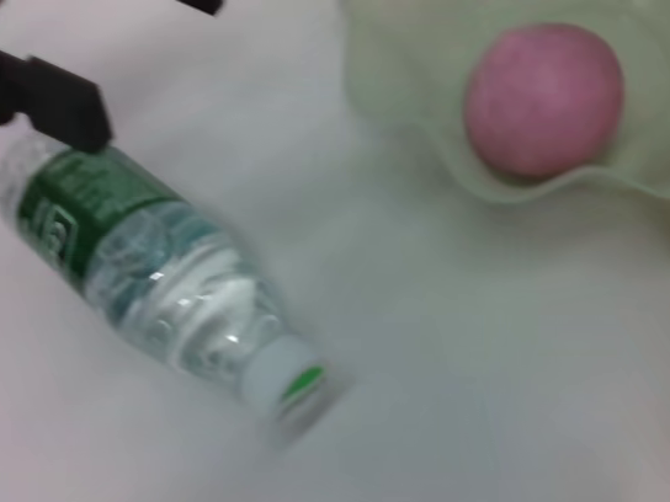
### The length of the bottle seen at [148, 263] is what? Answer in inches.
Roughly 7.1 in at its longest.

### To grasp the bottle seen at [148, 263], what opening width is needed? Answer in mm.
It measures about 57 mm.

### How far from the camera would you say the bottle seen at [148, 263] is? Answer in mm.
It's 286 mm away.

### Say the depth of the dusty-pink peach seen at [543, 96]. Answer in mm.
Looks like 288 mm.

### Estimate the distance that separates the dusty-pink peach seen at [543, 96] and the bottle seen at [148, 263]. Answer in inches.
My estimate is 6.5 in.

